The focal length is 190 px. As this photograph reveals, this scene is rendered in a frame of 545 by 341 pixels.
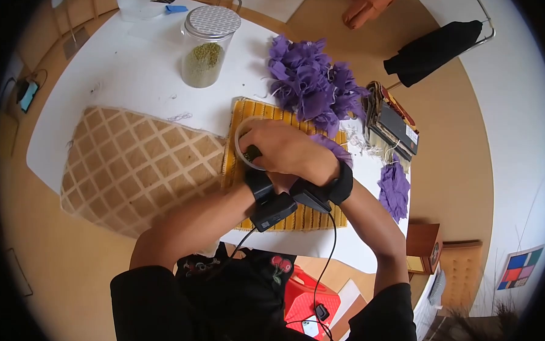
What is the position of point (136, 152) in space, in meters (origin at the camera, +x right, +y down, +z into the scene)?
(-0.235, -0.029, 0.258)

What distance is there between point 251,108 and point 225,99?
0.056 metres

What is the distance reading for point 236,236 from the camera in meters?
0.320

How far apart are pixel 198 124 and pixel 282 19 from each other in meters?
1.736

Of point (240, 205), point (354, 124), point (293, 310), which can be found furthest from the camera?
point (293, 310)

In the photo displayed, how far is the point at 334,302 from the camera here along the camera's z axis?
2.157 feet

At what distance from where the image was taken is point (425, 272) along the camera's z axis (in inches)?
44.47

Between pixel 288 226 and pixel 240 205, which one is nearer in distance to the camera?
pixel 240 205

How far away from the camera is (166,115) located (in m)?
0.292

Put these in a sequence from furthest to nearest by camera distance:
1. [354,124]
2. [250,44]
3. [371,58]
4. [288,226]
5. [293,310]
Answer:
[371,58], [293,310], [354,124], [250,44], [288,226]

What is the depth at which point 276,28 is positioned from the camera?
139.0 centimetres

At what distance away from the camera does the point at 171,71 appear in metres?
0.293

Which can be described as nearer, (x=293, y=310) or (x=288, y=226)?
(x=288, y=226)

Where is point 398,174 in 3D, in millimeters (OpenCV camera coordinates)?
(434, 15, 535)

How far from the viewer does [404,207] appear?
0.543 metres

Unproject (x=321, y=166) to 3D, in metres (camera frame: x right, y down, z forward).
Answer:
(0.061, -0.005, 0.228)

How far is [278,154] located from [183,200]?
0.575ft

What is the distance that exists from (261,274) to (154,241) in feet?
1.272

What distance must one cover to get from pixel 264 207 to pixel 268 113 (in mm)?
201

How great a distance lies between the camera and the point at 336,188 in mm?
223

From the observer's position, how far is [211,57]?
0.283 m

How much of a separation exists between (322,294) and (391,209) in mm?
468
